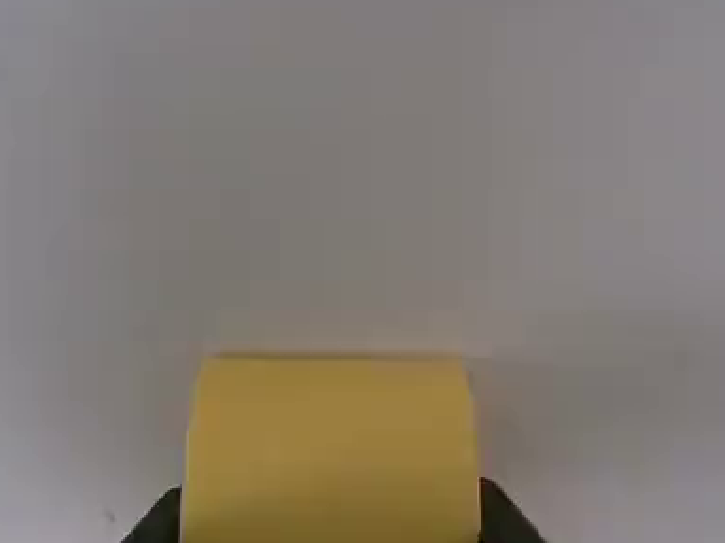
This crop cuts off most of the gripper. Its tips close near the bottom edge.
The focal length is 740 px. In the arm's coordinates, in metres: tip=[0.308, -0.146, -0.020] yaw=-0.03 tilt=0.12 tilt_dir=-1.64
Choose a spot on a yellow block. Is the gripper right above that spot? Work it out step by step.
Yellow block: at (330, 451)
Spot straight below the gripper: (330, 525)
Gap right in the picture ≈ -0.001 m
Gap up in the picture ≈ 0.019 m
Picture right, in the arm's axes = (cos(yaw), sin(yaw)) = (cos(-0.03), sin(-0.03)) = (1.000, -0.030)
Picture up, in the arm's axes = (-sin(yaw), cos(yaw)) = (0.030, 1.000)
Move = gap right · picture right + gap up · picture up = -0.001 · (1.000, -0.030) + 0.019 · (0.030, 1.000) = (0.000, 0.019) m
Goal = tip + move = (0.308, -0.146) + (0.000, 0.019) = (0.308, -0.127) m
Distance to move = √(0.000² + 0.019²) = 0.019 m
Lined up (within 0.02 m)? 0.019 < 0.02, so yes
